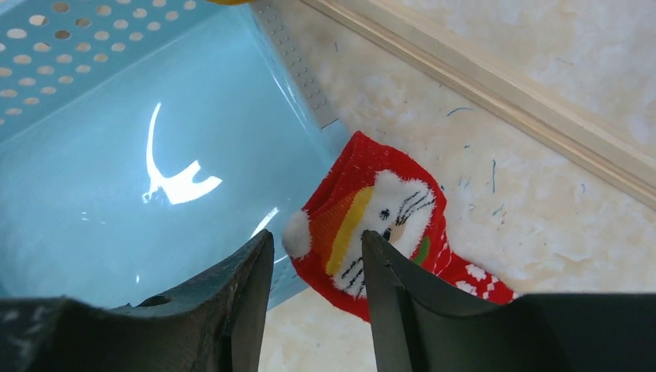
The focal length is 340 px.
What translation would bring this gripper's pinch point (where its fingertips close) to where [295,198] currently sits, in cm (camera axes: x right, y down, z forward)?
(-2.0, -1.3, 10.1)

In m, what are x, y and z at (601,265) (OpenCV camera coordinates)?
(0.201, 0.057, 0.243)

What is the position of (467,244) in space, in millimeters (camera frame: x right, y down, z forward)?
(103, 42, 247)

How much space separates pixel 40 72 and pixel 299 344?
0.26 meters

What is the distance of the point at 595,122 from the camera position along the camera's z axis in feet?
0.80

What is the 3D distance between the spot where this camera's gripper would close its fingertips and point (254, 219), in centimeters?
11.5

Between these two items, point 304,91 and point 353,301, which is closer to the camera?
point 353,301

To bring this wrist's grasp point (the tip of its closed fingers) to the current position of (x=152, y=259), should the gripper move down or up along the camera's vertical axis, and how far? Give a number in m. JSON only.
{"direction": "down", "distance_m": 0.034}

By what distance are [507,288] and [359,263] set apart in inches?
6.08

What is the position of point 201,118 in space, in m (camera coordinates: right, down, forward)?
(-0.097, -0.053, 0.254)

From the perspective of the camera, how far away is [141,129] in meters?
0.26

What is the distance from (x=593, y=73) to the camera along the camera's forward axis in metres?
0.24

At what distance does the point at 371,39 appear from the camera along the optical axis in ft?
0.82

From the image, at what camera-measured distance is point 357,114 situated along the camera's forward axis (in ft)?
0.82

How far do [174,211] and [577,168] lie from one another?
0.30 metres

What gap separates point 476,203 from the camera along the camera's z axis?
24.7 cm

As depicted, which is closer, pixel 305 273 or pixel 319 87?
pixel 305 273

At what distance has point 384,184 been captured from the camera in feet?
0.50

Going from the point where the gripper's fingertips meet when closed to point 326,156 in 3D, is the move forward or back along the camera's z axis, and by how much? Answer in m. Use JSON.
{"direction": "forward", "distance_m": 0.100}

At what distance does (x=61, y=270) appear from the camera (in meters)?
0.26

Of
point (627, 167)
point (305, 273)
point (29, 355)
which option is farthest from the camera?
point (627, 167)

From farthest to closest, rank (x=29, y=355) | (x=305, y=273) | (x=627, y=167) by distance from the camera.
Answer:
1. (x=627, y=167)
2. (x=305, y=273)
3. (x=29, y=355)

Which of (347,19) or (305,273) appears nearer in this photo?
(305,273)

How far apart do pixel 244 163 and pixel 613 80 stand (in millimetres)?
280

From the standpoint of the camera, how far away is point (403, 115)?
25.0 centimetres

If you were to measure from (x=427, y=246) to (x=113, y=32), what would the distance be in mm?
237

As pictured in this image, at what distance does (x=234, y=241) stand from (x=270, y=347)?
8.5 cm
